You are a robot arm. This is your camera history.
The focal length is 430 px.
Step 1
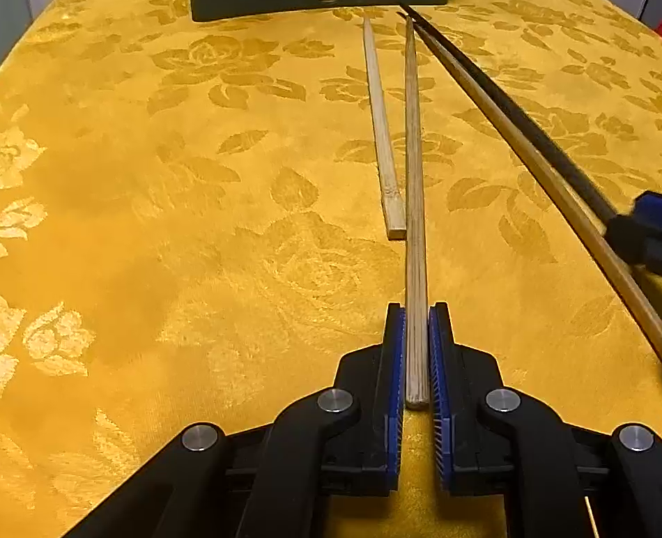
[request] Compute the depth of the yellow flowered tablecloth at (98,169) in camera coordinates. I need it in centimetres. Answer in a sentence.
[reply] In camera coordinates, the yellow flowered tablecloth at (98,169) has a depth of 17.2 centimeters.
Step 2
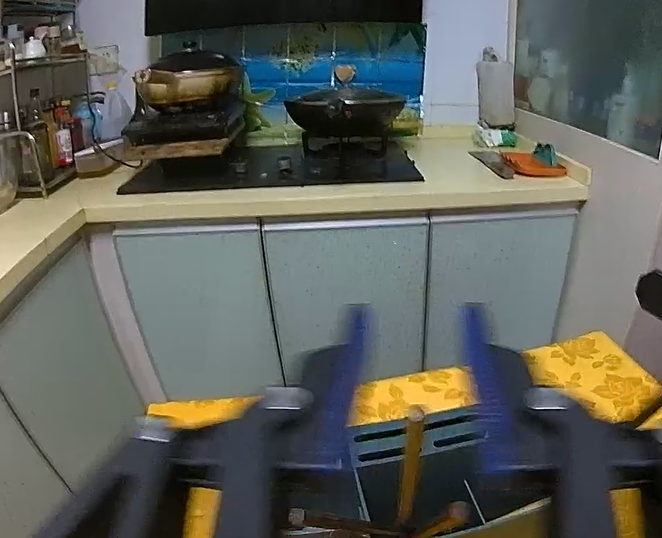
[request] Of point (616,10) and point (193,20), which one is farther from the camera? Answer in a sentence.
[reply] Between point (193,20) and point (616,10), the more distant from the lens is point (193,20).
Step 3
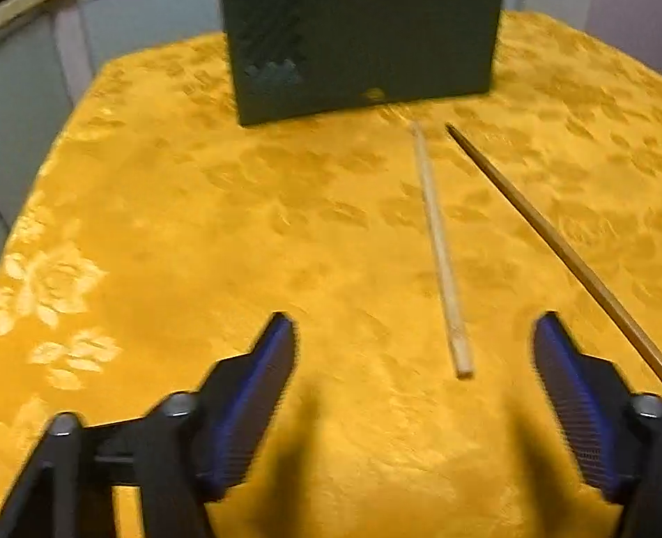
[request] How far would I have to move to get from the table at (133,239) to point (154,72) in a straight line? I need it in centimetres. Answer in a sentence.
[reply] The estimated distance from point (154,72) to the table at (133,239) is 27.3 centimeters.
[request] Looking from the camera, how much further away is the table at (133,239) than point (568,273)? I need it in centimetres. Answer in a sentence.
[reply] The extra depth of the table at (133,239) over point (568,273) is 3.9 centimeters.
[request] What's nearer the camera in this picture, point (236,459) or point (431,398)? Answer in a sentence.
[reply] Between point (236,459) and point (431,398), the lens is nearest to point (236,459).
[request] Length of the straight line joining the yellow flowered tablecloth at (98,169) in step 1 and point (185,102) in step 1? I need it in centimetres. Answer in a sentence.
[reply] Taking depth into account, the yellow flowered tablecloth at (98,169) in step 1 and point (185,102) in step 1 are 5.9 centimeters apart.
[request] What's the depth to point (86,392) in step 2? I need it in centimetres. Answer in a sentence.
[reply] The z-distance from the camera to point (86,392) in step 2 is 84.7 centimeters.
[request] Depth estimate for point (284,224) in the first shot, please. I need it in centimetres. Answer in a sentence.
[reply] In camera coordinates, point (284,224) in the first shot has a depth of 15.5 centimeters.
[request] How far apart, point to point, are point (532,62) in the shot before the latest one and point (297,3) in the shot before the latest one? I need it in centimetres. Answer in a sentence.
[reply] The vector from point (532,62) in the shot before the latest one to point (297,3) in the shot before the latest one has a length of 72.3 centimeters.
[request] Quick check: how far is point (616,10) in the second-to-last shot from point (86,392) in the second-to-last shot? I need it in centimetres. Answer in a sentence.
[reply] The real-world distance between point (616,10) in the second-to-last shot and point (86,392) in the second-to-last shot is approximately 144.2 centimeters.
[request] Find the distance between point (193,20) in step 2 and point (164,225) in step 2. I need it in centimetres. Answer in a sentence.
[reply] The Euclidean distance from point (193,20) in step 2 to point (164,225) in step 2 measures 62.5 centimeters.
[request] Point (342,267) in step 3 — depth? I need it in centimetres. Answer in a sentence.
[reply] As far as I can tell, point (342,267) in step 3 is 20.1 centimeters from the camera.
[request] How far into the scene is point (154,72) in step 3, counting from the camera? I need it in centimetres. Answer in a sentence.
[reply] The camera depth at point (154,72) in step 3 is 40.2 centimeters.
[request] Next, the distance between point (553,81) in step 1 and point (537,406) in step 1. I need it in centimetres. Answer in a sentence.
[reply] Point (553,81) in step 1 and point (537,406) in step 1 sit about 23.5 centimeters from each other.
